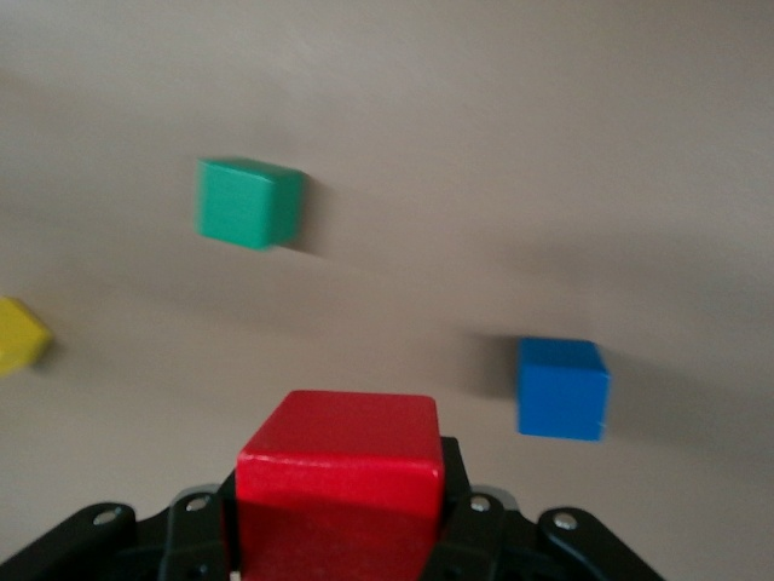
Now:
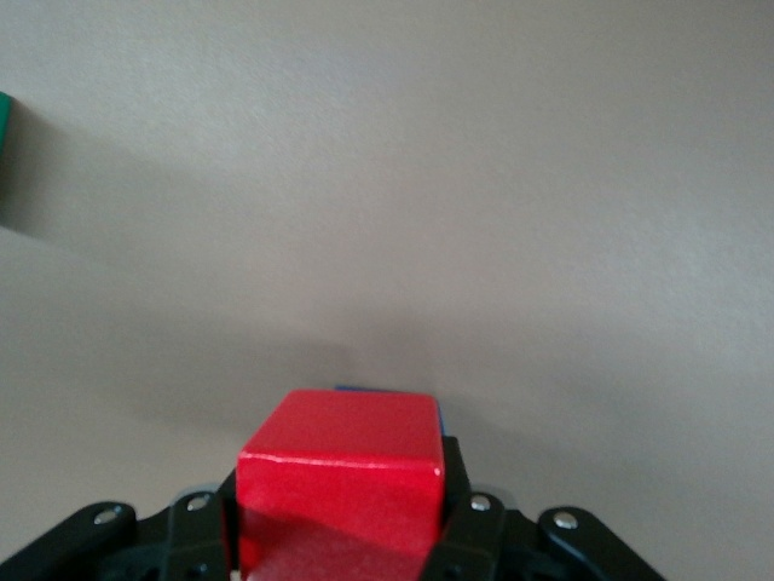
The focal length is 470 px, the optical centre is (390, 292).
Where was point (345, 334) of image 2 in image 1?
[536, 303]
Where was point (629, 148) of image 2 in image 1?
[754, 150]
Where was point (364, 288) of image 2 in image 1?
[548, 272]
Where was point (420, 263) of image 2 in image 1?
[587, 251]
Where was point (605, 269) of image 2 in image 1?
[734, 243]
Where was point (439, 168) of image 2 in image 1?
[599, 185]
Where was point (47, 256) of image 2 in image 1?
[339, 269]
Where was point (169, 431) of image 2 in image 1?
[421, 372]
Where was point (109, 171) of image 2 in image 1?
[373, 212]
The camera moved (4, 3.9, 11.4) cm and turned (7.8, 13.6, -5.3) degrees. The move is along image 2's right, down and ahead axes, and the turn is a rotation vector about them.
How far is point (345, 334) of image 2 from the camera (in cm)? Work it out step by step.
Match in image 1: (536, 303)
Lens distortion: small
Without the rotation = (536, 303) rotated by (-7.8, -13.6, 5.3) degrees = (417, 374)
Disparity in x = 417 - 345 = 72 px
Pixels from centre = 417 - 390 = 27 px
Depth = (focal length * move right - pixels from centre * move ahead) / disparity = (470 * 4 - 27 * 11.4) / 72 = (1880 - 307.8) / 72 = 1572.2 / 72 = 21.8 cm
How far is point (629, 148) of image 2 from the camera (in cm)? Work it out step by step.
Match in image 1: (754, 150)
Lens distortion: small
Without the rotation = (754, 150) rotated by (-7.8, -13.6, 5.3) degrees = (601, 256)
Disparity in y = 256 - 148 = 108 px
Pixels from centre = 256 - 292 = -36 px
Depth = (focal length * move down - pixels from centre * move ahead) / disparity = (470 * 3.9 - (-36) * 11.4) / 108 = (1833 - (-410.4)) / 108 = 2243.4 / 108 = 20.8 cm
